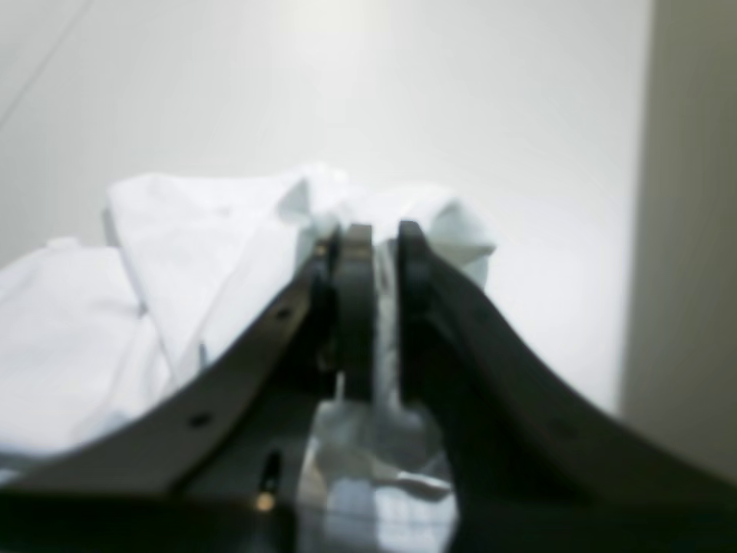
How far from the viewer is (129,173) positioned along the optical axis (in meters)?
0.261

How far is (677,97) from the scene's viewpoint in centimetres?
30.4

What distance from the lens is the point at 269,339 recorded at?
7.8cm

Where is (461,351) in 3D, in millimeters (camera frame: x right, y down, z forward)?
(17, 13, 74)

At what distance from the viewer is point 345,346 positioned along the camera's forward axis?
0.098 m

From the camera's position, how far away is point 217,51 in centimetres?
29.8

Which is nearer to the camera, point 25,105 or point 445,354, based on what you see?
point 445,354

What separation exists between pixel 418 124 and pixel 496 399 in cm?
25.3

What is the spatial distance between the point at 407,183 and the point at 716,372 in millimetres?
210

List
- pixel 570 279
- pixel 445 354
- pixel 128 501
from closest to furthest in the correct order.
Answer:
pixel 128 501 < pixel 445 354 < pixel 570 279

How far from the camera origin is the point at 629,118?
0.294 meters

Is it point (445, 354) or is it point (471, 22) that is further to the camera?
point (471, 22)

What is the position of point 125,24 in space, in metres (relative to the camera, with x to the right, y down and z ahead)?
(-0.174, -0.181, 0.304)

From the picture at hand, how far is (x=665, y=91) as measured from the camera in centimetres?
30.5

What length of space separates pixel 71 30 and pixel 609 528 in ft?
1.317

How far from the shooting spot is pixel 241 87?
0.288 metres

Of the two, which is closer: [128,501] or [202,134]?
[128,501]

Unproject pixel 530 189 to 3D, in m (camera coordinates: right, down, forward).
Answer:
(0.105, -0.056, 0.270)

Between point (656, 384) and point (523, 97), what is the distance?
0.205 m

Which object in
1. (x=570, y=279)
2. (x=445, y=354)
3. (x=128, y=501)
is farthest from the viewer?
(x=570, y=279)

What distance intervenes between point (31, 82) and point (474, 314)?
344 mm

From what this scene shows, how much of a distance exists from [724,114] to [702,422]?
0.228 metres

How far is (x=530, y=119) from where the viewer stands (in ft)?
0.952
